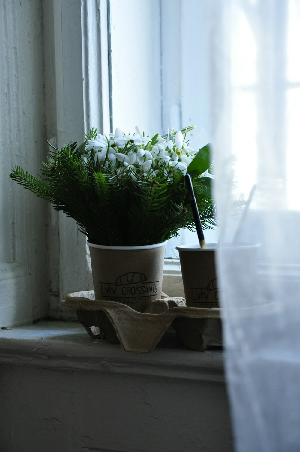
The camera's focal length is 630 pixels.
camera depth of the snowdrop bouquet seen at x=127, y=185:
70.5 centimeters
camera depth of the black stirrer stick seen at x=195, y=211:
68.7 centimeters
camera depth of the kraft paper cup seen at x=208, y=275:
68.5 centimeters
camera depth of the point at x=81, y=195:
72.4 centimeters
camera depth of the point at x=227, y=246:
59.5 centimeters
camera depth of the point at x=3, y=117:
82.9 centimeters
